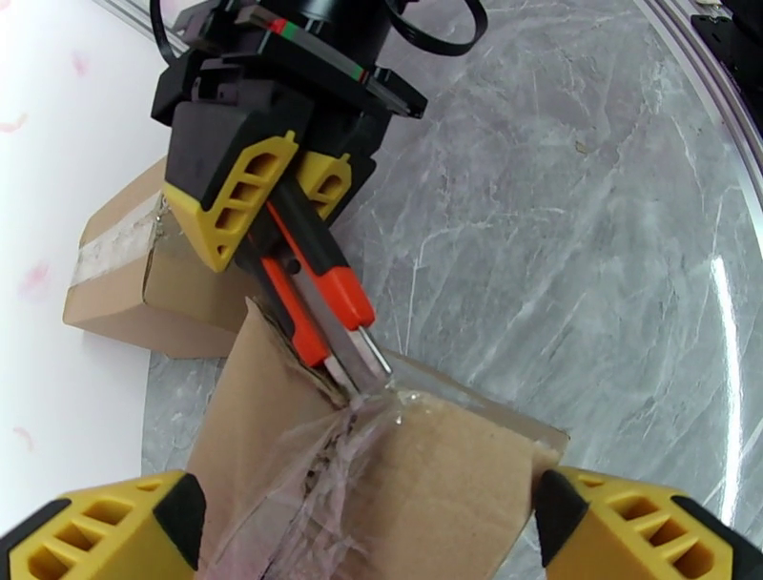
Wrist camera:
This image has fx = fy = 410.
1. The box at (401, 484): how far in front of the fingers, along the direction the hand points in centimeters? Digits only.
1.3
2. What side-to-side motion aligns the claw with the box at (401, 484) in centimeters? Digits only. Positive means right.
0.6
